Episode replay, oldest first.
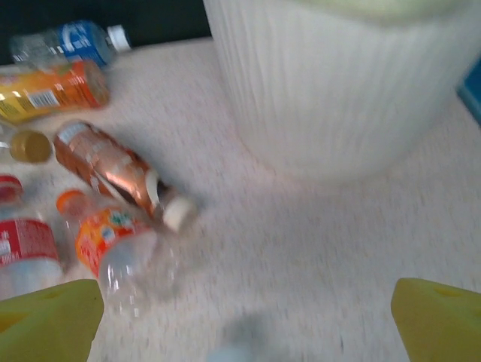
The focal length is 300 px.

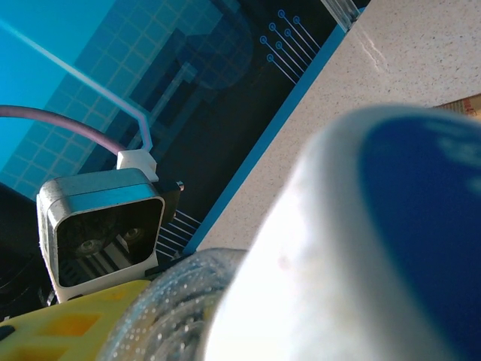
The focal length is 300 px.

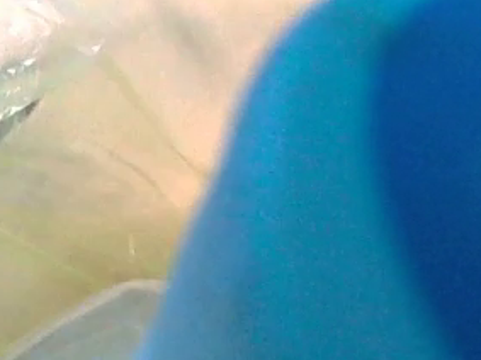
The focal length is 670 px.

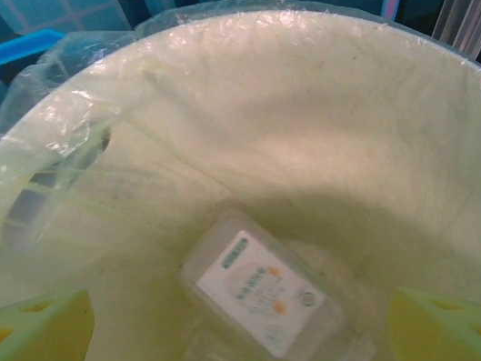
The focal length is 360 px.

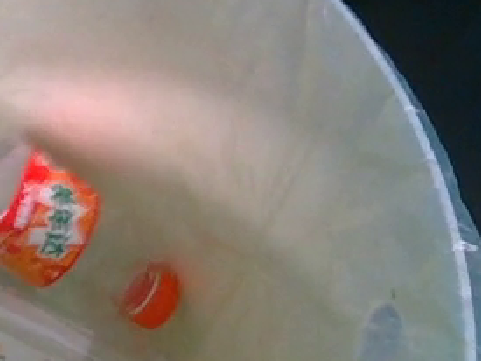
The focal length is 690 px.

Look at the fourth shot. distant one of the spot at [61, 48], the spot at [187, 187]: The spot at [187, 187].
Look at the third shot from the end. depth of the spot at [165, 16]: 8 inches.
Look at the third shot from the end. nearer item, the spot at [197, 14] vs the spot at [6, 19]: The spot at [6, 19].
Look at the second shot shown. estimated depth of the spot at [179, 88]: 25 inches.
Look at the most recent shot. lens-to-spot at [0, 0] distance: 10 inches.
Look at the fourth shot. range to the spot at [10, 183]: 7 inches.
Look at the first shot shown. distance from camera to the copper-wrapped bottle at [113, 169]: 11 inches.
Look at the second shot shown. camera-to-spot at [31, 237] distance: 7 inches.
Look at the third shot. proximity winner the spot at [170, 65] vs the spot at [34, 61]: The spot at [34, 61].
